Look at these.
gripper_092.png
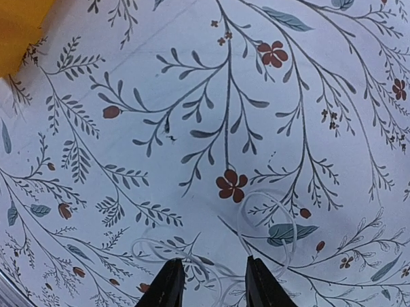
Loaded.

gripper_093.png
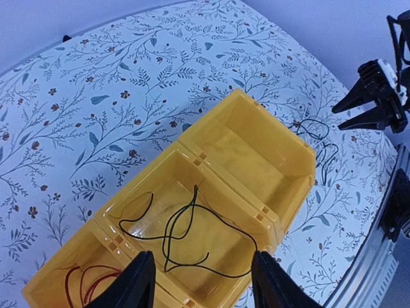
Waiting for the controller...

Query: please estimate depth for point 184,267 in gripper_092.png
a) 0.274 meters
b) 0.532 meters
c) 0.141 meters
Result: c
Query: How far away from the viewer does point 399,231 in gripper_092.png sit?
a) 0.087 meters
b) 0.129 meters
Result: b
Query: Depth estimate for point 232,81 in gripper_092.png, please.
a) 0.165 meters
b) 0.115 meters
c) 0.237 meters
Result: b
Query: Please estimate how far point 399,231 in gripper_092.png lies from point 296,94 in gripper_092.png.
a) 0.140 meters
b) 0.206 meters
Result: a
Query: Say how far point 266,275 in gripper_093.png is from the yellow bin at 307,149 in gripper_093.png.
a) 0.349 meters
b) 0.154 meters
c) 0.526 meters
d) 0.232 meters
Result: d
